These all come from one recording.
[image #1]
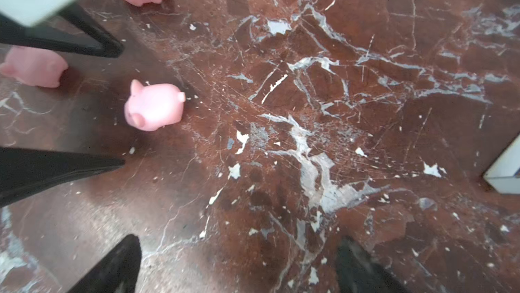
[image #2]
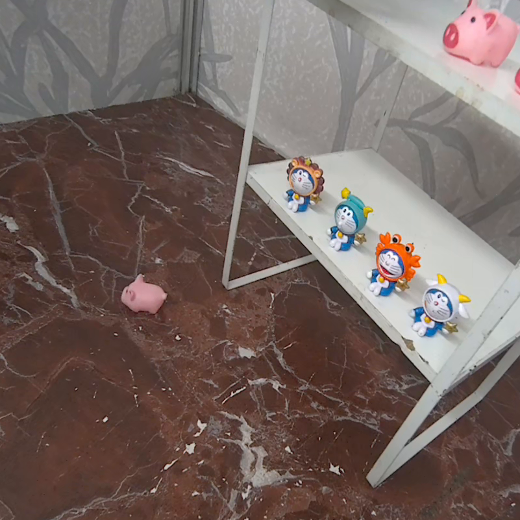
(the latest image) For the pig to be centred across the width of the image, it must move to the left.
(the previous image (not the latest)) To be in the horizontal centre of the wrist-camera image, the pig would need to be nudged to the right.
